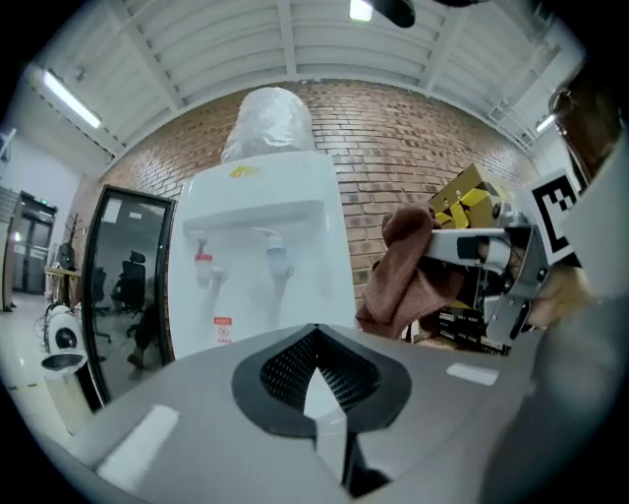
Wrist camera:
Q1. Give the depth of pixel [404, 318] relative to the camera. Answer in metres. Format: JSON
A1. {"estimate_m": 0.120}

Q2. What's the range from the camera to the cloth in metres? Format: JSON
A2. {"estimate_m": 0.129}

